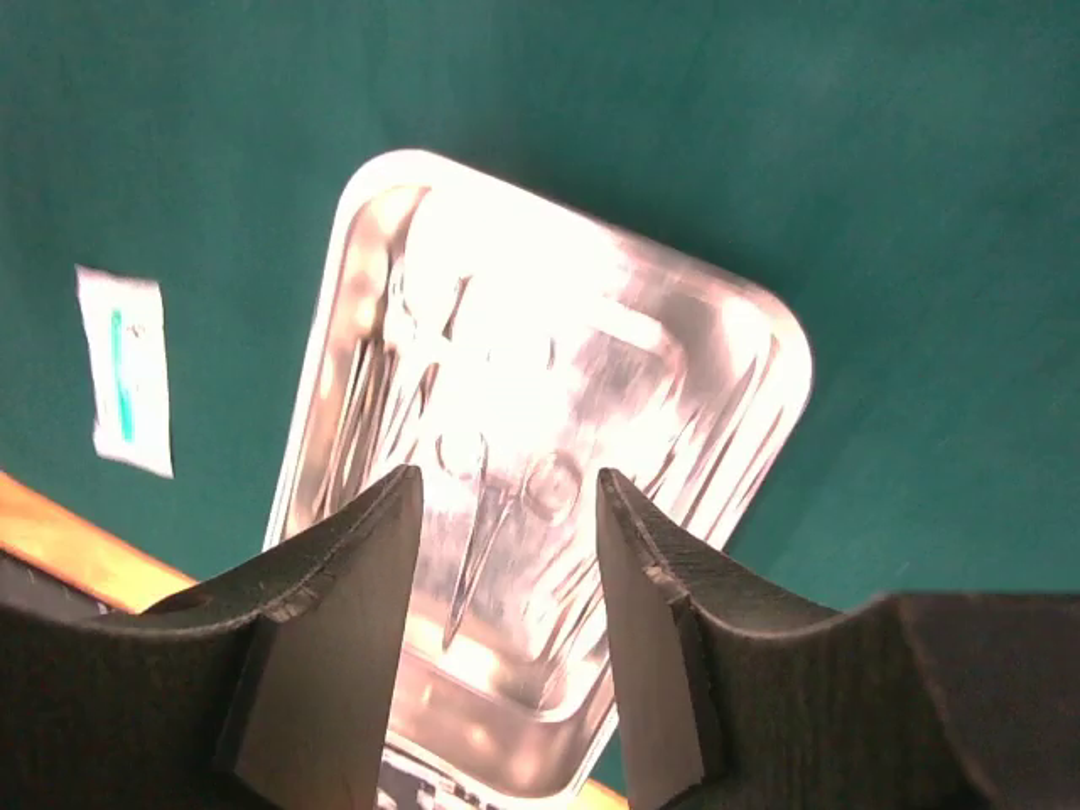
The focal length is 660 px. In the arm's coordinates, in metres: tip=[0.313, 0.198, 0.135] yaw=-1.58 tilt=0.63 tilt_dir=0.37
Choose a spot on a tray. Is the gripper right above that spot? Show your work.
Tray: at (508, 345)
Spot straight below the gripper: (594, 372)
Offset right in the picture ≈ -0.034 m
Offset up in the picture ≈ 0.009 m
Picture right, in the arm's axes = (cos(yaw), sin(yaw)) = (cos(-1.58), sin(-1.58)) = (-0.009, -1.000)
Picture up, in the arm's axes = (-sin(yaw), cos(yaw)) = (1.000, -0.009)
Move = offset right · picture right + offset up · picture up = -0.034 · (-0.009, -1.000) + 0.009 · (1.000, -0.009) = (0.009, 0.034) m
New position = tip + move = (0.313, 0.198) + (0.009, 0.034) = (0.322, 0.232) m
Distance to move = √(0.009² + 0.034²) = 0.035 m
Lined up (within 0.02 m)? 0.035 ≥ 0.02, so no
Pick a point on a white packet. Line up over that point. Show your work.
White packet: at (122, 307)
Spot straight below the gripper: (594, 372)
Offset right in the picture ≈ -0.223 m
Offset up in the picture ≈ 0.017 m
Picture right, in the arm's axes = (cos(yaw), sin(yaw)) = (cos(-1.58), sin(-1.58)) = (-0.009, -1.000)
Picture up, in the arm's axes = (-sin(yaw), cos(yaw)) = (1.000, -0.009)
Move = offset right · picture right + offset up · picture up = -0.223 · (-0.009, -1.000) + 0.017 · (1.000, -0.009) = (0.019, 0.223) m
New position = tip + move = (0.313, 0.198) + (0.019, 0.223) = (0.332, 0.421) m
Distance to move = √(0.019² + 0.223²) = 0.224 m
Already lined up (within 0.02 m)? 0.224 ≥ 0.02, so no
